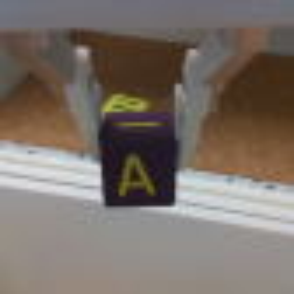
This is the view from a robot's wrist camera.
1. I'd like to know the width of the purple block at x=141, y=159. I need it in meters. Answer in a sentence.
The purple block at x=141, y=159 measures 0.040 m across.
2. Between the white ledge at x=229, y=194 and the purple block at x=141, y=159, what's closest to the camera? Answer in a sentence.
Of the white ledge at x=229, y=194 and the purple block at x=141, y=159, nearest the camera position is the purple block.
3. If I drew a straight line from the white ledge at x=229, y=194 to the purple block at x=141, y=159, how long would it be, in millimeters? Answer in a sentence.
In the real scene, the white ledge at x=229, y=194 and the purple block at x=141, y=159 are separated by 129 mm, point to point.
